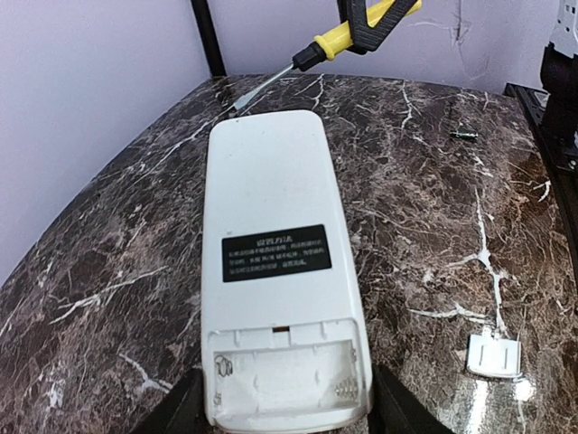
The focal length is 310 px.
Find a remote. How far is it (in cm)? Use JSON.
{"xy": [271, 208], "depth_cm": 11.4}
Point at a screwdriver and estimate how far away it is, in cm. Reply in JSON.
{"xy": [337, 41], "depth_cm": 16.9}
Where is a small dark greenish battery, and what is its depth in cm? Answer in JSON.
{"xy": [464, 136], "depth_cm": 38.4}
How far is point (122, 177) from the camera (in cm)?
45.7
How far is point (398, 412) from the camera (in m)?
0.067
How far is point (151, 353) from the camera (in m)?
0.246
